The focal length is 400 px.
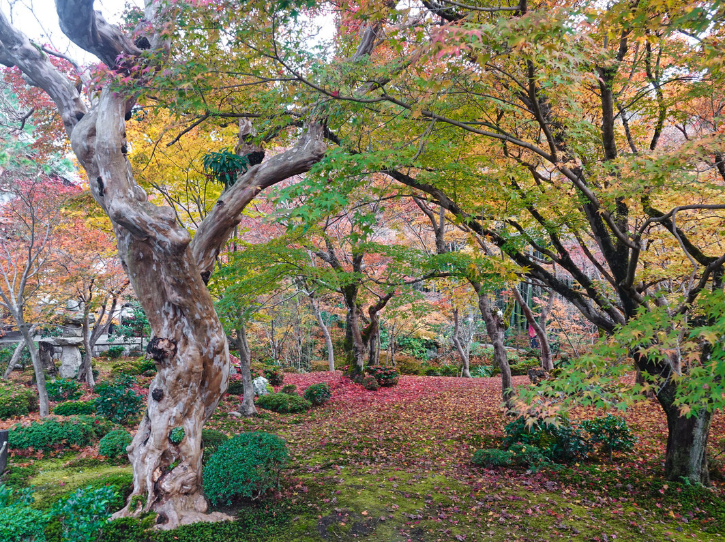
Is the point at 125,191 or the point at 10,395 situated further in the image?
the point at 10,395

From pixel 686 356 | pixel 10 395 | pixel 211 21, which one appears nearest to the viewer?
pixel 686 356

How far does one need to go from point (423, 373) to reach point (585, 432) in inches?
480

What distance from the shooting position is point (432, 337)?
69.7 feet

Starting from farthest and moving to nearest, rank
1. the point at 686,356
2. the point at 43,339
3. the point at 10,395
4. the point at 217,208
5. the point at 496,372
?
the point at 496,372 → the point at 43,339 → the point at 10,395 → the point at 217,208 → the point at 686,356

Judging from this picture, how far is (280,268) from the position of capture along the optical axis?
743 centimetres

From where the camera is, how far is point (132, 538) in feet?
13.7

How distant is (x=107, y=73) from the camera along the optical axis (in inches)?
177

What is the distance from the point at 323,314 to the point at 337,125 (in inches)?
650

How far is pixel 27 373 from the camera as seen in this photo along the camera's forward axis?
539 inches

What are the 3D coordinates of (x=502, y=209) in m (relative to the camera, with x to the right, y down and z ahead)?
(2.31, -1.01, 6.61)

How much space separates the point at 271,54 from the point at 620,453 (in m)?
8.47

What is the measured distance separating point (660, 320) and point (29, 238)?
12.5m

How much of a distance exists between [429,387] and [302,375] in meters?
5.13

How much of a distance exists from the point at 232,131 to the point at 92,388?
881 centimetres

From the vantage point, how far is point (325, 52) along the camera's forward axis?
6201 millimetres

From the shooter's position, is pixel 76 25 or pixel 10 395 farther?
pixel 10 395

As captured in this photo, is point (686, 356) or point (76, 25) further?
point (76, 25)

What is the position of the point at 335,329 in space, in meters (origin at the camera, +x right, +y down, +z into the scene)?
(-1.54, 3.39, 23.23)

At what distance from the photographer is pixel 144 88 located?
442 cm

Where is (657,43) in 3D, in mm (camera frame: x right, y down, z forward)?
(3722, -2871, 5075)

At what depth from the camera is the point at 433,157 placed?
20.8ft

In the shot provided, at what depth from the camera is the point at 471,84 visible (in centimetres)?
441
